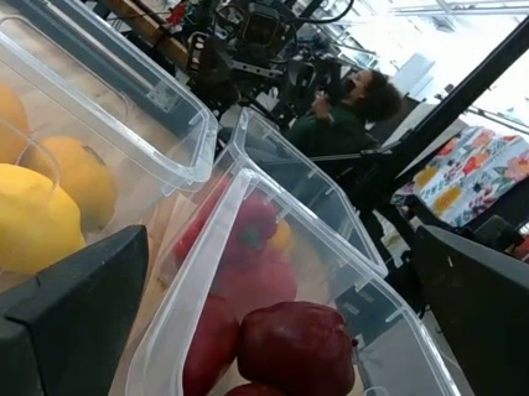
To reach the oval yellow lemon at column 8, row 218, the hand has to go left.
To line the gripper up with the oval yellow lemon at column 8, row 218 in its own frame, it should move 0.144 meters to the left and 0.042 meters down.
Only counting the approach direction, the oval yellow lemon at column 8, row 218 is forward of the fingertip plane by 0.102 meters.
